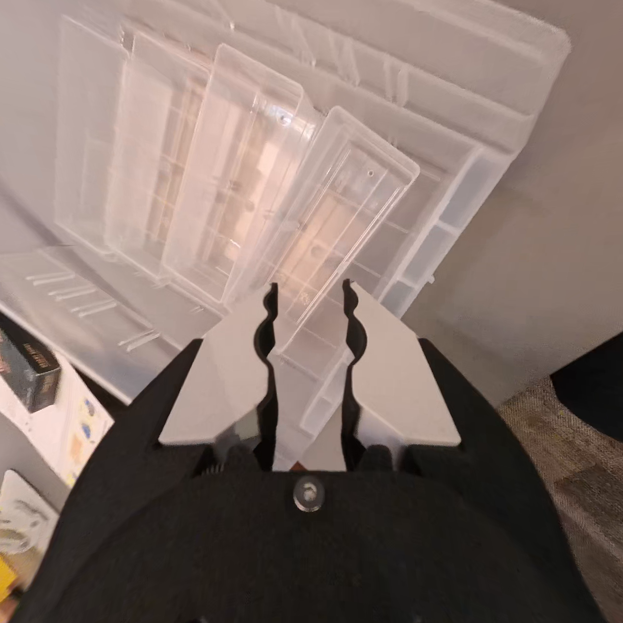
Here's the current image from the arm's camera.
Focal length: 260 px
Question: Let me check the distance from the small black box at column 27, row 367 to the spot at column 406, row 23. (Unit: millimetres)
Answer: 442 mm

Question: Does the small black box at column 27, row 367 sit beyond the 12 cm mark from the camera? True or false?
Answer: true

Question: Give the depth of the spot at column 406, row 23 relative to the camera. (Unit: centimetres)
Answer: 7.8 cm

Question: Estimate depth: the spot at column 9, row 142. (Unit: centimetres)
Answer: 26.7 cm

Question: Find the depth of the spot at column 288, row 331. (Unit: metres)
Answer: 0.228 m

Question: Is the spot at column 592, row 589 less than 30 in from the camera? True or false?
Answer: false

